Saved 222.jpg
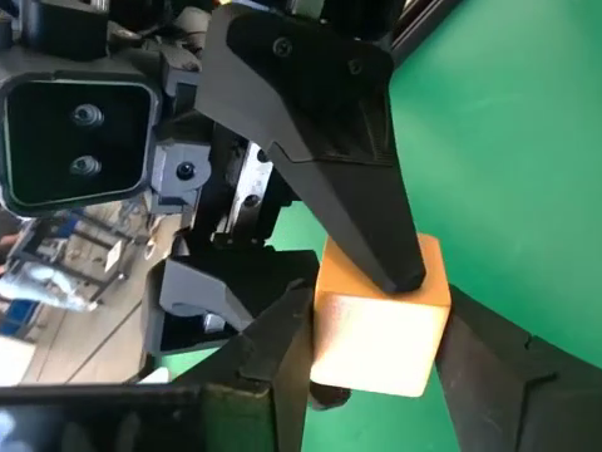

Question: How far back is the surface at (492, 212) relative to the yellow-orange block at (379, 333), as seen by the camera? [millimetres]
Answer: 184

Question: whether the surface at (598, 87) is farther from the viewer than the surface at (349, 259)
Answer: Yes

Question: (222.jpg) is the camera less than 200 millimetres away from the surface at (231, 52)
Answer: Yes

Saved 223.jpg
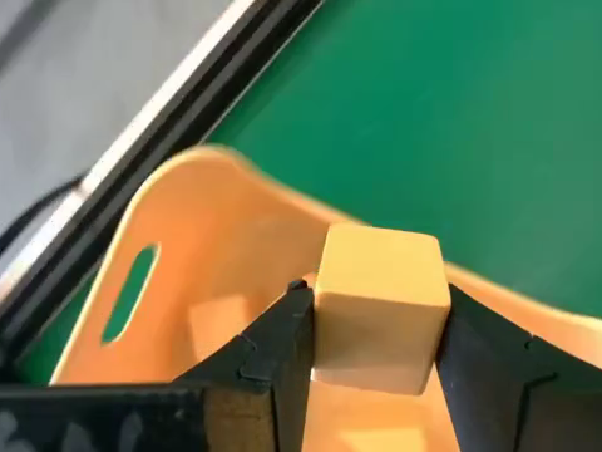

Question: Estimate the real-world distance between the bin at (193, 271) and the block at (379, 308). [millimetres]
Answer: 140

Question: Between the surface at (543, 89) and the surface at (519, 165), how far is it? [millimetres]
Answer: 43

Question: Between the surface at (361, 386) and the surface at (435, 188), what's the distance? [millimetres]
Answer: 145

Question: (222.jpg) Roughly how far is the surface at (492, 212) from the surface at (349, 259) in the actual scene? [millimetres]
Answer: 217

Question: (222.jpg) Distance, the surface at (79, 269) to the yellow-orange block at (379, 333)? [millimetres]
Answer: 4692

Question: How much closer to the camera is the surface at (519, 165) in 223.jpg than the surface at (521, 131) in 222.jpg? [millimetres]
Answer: 83

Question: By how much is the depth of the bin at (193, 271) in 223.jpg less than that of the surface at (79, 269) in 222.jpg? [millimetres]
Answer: 4006

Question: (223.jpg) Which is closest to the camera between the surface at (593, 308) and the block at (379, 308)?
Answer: block at (379, 308)

